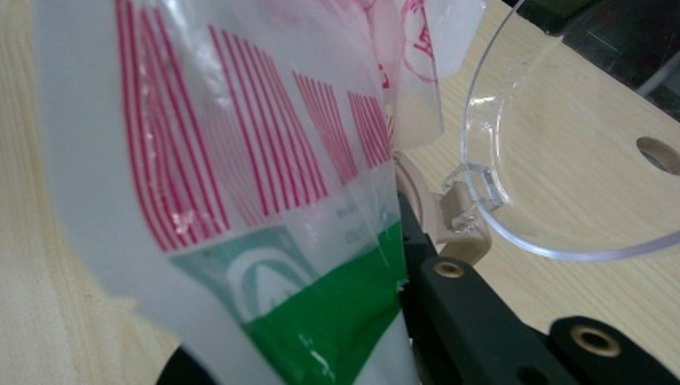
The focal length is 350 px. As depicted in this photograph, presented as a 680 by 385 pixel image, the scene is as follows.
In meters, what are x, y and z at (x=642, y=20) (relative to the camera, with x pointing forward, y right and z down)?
(0.097, 0.085, -0.048)

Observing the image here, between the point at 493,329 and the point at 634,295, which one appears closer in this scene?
the point at 493,329

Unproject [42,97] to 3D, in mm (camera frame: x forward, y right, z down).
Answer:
(231, -198, -64)

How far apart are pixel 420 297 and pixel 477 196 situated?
53mm

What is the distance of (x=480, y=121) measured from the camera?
118 mm

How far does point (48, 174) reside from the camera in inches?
7.89

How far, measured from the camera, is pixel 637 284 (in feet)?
0.781

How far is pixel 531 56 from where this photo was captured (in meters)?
0.112

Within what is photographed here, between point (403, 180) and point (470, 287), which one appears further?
point (403, 180)

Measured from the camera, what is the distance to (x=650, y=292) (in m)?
0.236

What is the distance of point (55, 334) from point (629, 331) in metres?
0.316

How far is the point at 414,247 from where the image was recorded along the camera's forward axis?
82 mm

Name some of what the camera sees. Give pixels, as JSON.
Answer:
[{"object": "clear hinged lid", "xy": [578, 151]}]

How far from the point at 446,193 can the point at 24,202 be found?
21.9cm

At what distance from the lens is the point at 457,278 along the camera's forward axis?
6.9 cm

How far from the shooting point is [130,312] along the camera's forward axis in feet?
0.550

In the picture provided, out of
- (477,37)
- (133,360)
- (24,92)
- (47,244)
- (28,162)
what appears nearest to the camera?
(133,360)
